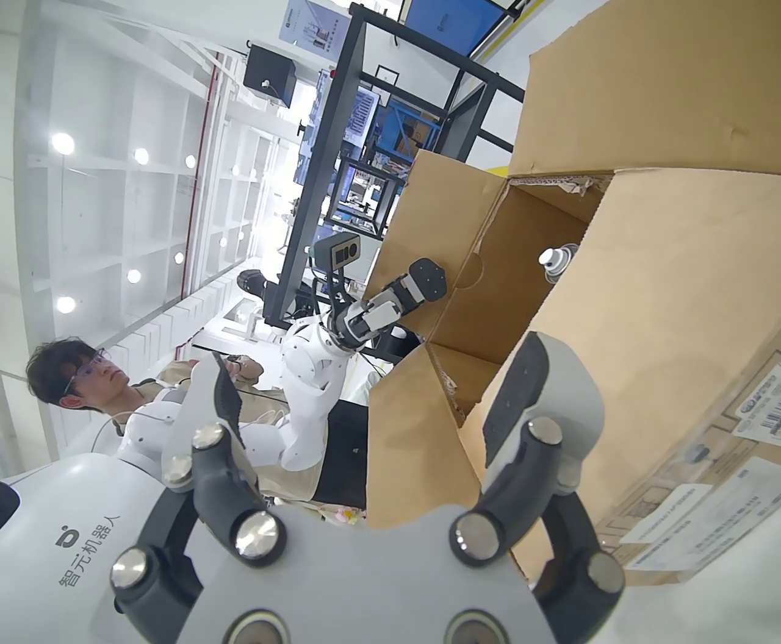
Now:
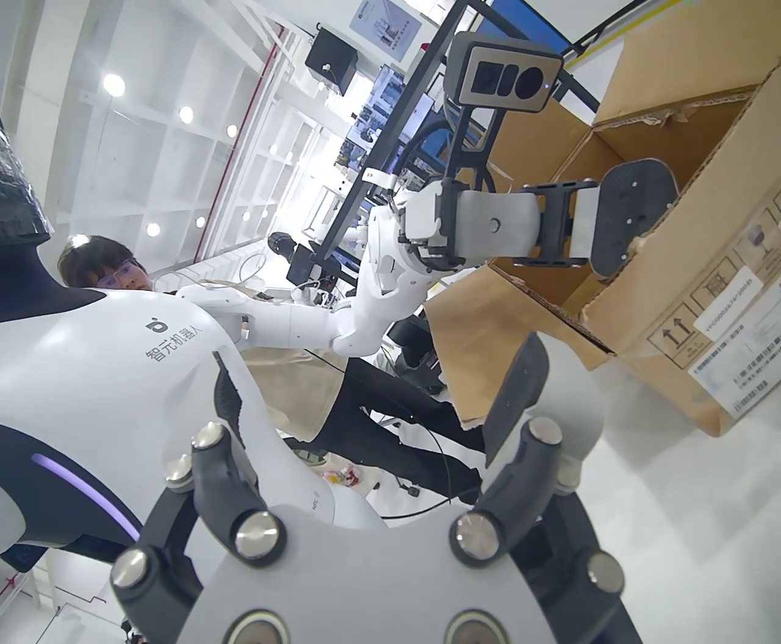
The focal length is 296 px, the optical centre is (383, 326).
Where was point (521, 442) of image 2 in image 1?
on the gripper
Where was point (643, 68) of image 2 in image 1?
[552, 110]
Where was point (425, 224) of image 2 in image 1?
hidden
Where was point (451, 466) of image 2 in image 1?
hidden
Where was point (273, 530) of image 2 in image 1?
on the gripper
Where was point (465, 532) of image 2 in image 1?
on the gripper
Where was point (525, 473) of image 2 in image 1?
on the gripper
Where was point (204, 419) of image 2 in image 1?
on the gripper
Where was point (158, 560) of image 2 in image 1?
on the gripper
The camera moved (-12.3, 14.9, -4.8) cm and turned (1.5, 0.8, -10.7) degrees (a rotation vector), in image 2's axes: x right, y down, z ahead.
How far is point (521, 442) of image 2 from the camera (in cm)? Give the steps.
Match in image 1: it moves with the camera, so can't triangulate
Depth ≈ 7.0 cm
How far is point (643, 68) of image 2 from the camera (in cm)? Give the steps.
Match in image 1: (552, 110)
Lens distortion: too large to triangulate
Depth ≈ 29.2 cm
